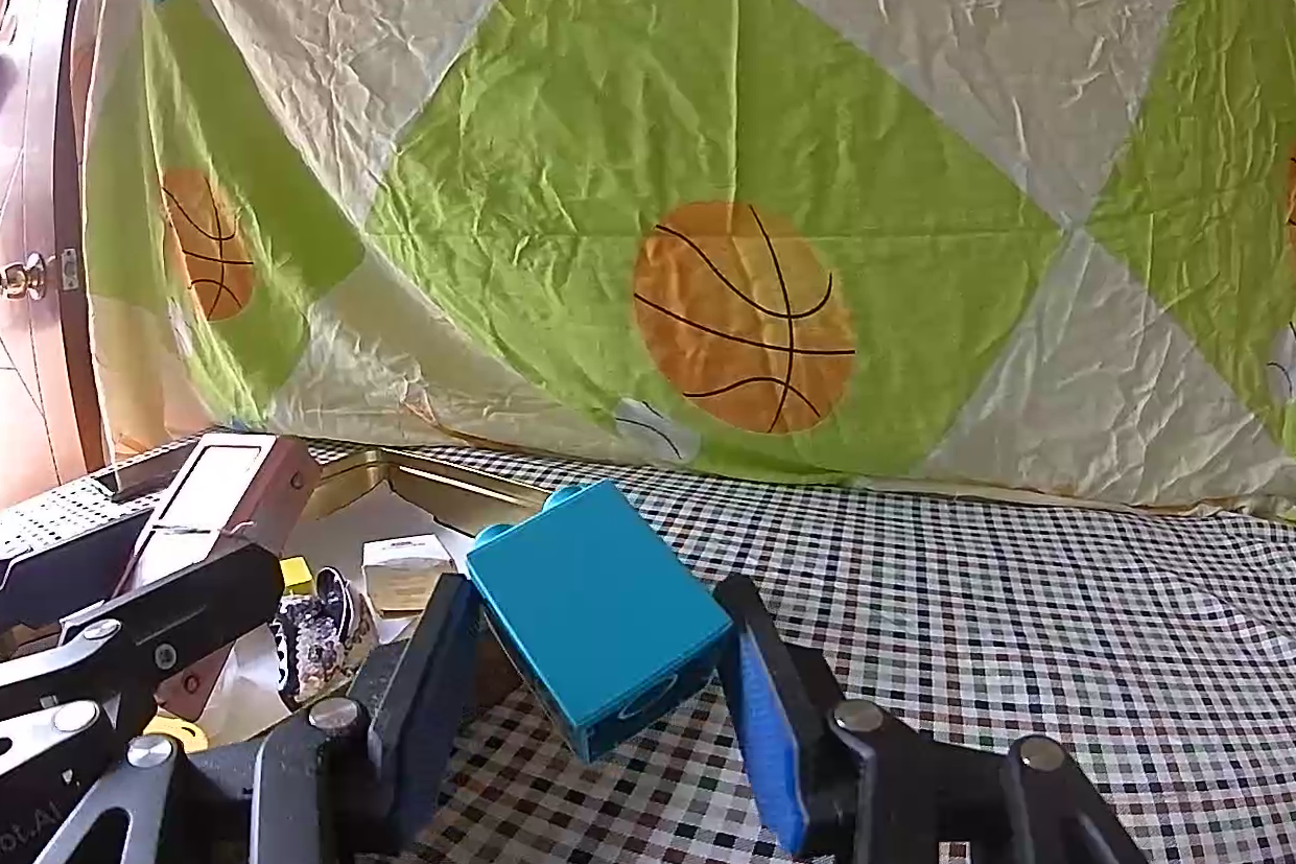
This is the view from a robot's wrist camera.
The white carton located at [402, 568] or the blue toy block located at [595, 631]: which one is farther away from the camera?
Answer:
the white carton
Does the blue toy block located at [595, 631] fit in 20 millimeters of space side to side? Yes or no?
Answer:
no
